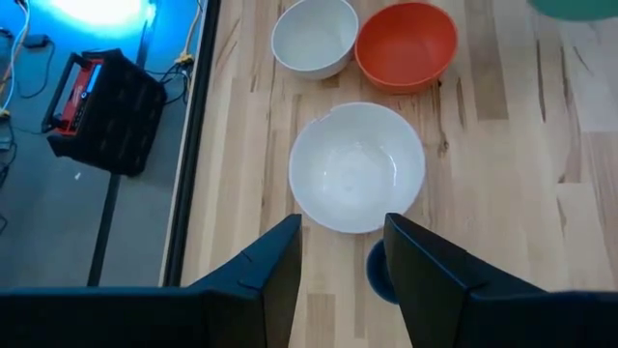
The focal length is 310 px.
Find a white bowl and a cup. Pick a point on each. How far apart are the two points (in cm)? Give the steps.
White bowl: pixel (357, 166), depth ≈ 48.2 cm
Cup: pixel (379, 275), depth ≈ 37.9 cm
Offset in the image plane ≈ 13.6 cm
Depth offset = 48.2 - 37.9 = 10.3 cm
Straight-line distance = sqrt(offset in the image plane^2 + depth offset^2) = sqrt(13.6^2 + 10.3^2) = 17.1 cm
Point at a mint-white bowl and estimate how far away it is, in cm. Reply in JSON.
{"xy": [315, 36], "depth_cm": 58.8}
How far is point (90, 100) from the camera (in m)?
1.31
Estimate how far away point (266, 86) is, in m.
0.60
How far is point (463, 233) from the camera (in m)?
0.45
